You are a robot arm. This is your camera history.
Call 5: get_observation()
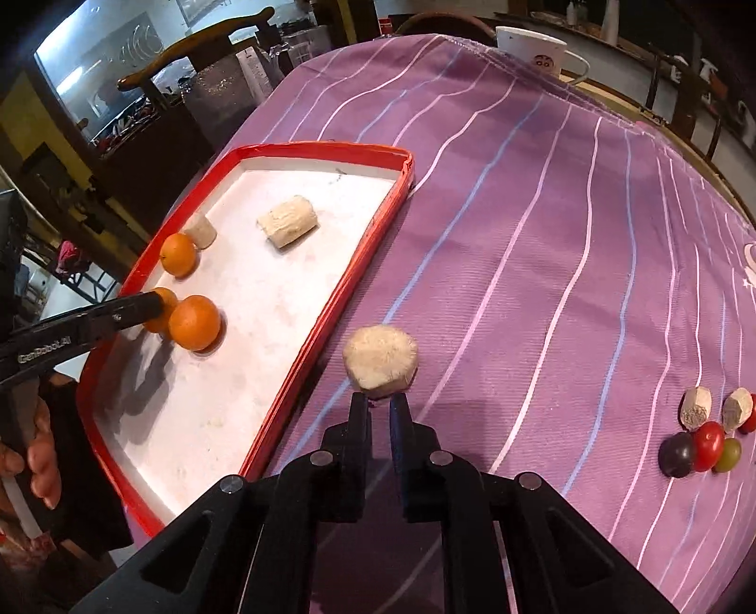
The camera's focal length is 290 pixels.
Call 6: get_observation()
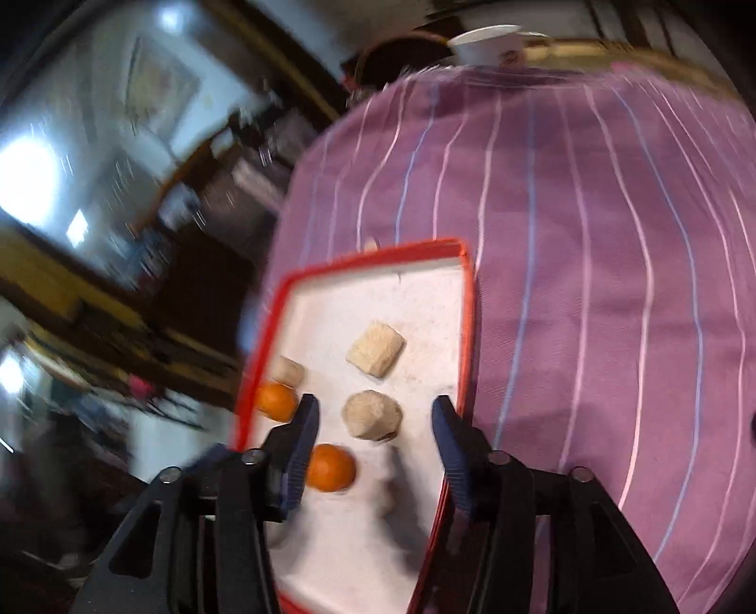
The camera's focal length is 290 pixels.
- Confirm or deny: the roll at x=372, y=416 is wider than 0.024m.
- Yes
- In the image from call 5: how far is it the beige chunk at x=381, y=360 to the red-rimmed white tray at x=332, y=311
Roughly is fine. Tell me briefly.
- Close to 0.03m.
